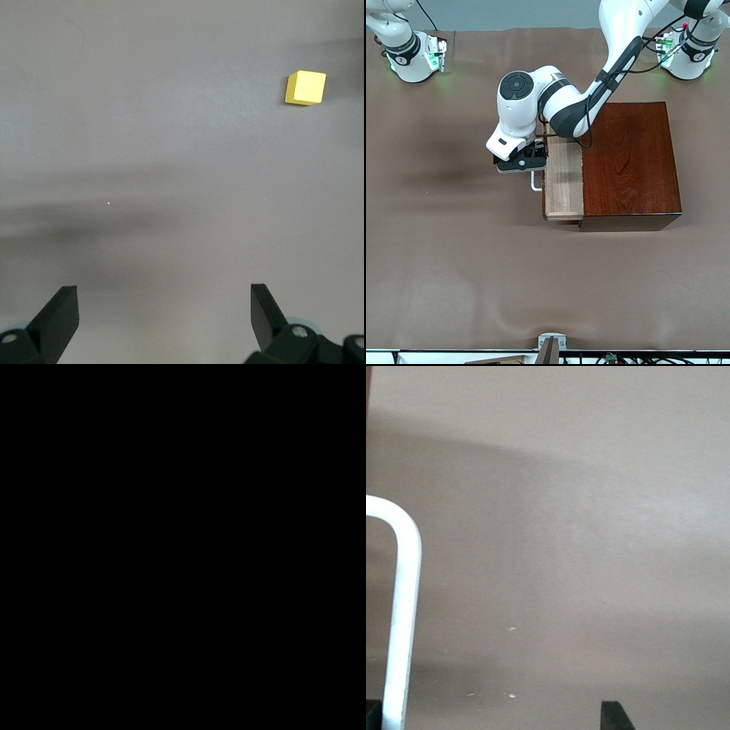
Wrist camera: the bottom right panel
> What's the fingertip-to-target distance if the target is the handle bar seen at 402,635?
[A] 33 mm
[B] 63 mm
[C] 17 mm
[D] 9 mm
B
